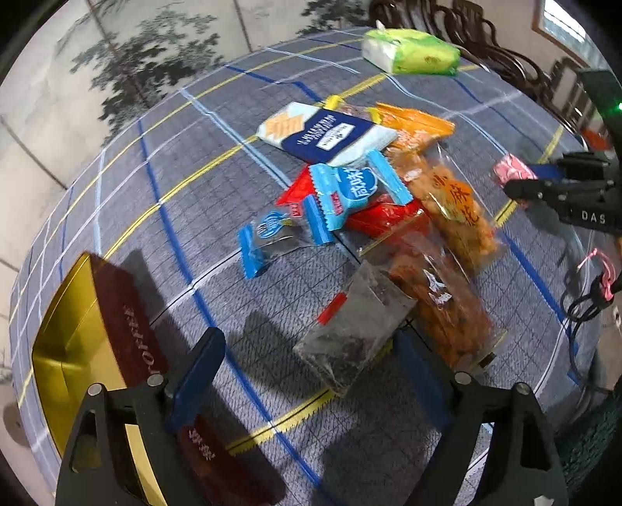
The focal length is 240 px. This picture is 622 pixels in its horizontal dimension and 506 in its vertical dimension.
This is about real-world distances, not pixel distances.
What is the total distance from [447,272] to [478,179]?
11.6 centimetres

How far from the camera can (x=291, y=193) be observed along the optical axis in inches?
6.74

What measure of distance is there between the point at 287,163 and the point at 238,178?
45mm

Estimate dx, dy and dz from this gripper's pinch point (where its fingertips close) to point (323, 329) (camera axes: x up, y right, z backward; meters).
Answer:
(0.003, 0.007, 0.016)

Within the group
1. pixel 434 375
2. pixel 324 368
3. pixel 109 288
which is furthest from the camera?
pixel 109 288

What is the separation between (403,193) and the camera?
0.455 ft

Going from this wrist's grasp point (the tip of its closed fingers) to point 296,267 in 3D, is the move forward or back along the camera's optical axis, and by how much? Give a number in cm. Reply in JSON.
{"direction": "forward", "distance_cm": 2.6}

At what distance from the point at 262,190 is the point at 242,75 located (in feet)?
0.999

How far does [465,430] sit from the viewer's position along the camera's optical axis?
4.4 cm

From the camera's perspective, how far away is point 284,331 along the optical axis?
0.459 feet

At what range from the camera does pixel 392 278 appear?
0.124m

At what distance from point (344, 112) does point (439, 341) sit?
0.639 ft

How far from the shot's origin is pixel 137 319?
14.3 cm

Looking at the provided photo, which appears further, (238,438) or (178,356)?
(178,356)

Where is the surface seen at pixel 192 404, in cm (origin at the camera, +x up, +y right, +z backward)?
(-5.0, -4.3, -6.8)

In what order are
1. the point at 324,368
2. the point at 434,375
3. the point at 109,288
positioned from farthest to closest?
the point at 109,288, the point at 324,368, the point at 434,375

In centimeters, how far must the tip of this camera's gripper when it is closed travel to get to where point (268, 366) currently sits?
3.6

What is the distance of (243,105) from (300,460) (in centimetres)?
36.0

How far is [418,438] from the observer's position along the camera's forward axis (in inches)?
4.05

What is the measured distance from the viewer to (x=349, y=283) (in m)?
0.122

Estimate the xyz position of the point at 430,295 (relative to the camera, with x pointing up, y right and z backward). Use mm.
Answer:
(-17, 64, -116)

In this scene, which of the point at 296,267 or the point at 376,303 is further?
the point at 296,267

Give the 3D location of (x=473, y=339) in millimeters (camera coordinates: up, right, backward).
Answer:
(-42, 91, -106)

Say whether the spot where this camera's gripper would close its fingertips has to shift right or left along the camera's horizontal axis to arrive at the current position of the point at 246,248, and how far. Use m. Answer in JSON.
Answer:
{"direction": "left", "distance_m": 0.044}

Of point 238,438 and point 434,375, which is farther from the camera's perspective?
point 238,438

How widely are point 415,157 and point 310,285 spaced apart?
11.6 cm

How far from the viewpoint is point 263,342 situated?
0.455ft
